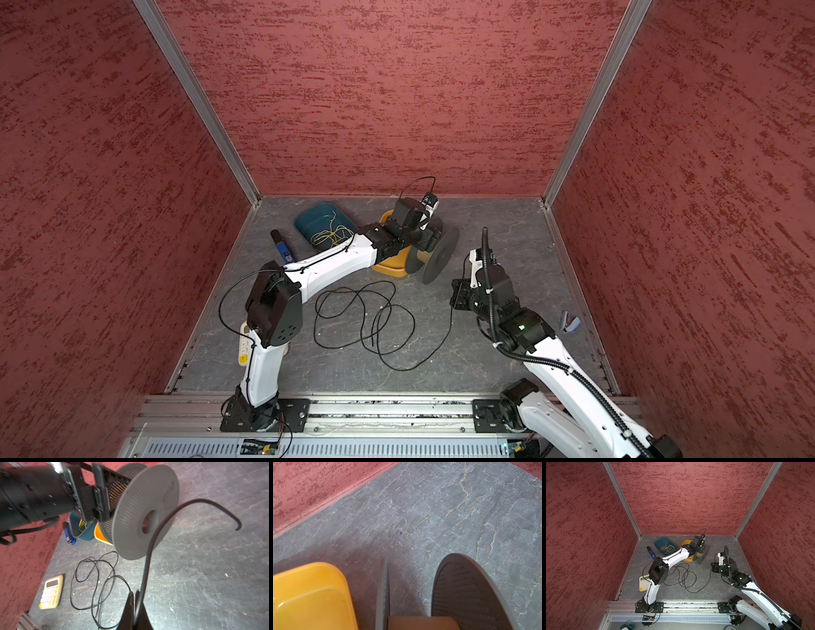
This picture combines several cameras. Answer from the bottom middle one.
Give me the direct distance from the spot at pixel column 281, row 484 to the spot at pixel column 443, row 528.
A. 0.325 meters B. 0.696 meters
Answer: A. 0.325 meters
How much further from the lens than the spot at pixel column 281, row 484 is the spot at pixel column 473, row 478?
A. 0.139 meters B. 0.069 meters
Answer: A. 0.139 meters
Find the distance between the spot at pixel column 332, row 545 and the camera.
A. 0.524 meters B. 0.321 meters
Answer: B. 0.321 meters
What's the straight distance from the spot at pixel column 294, row 529 over to the spot at pixel column 332, row 545?
A. 0.144 meters B. 0.070 meters C. 0.100 meters
Answer: C. 0.100 meters
